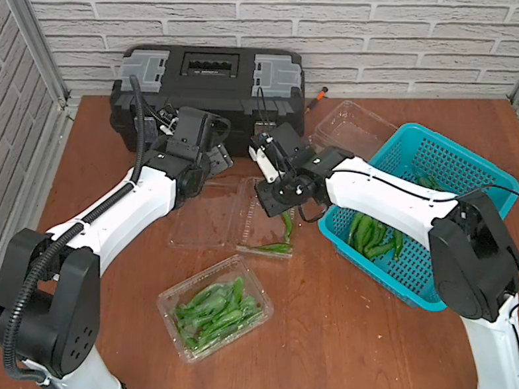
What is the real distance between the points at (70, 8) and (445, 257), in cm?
94.9
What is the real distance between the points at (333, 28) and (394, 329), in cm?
66.4
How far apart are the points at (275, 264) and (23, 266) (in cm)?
55.4
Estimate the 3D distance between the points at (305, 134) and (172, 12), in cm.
41.1
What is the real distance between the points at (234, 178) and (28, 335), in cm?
59.0
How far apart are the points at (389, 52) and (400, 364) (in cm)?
70.3
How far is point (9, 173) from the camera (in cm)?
104.4
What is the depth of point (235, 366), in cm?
82.4
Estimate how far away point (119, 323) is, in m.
0.881
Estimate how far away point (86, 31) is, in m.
1.127
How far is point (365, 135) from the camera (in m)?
1.165
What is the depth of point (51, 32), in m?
1.130
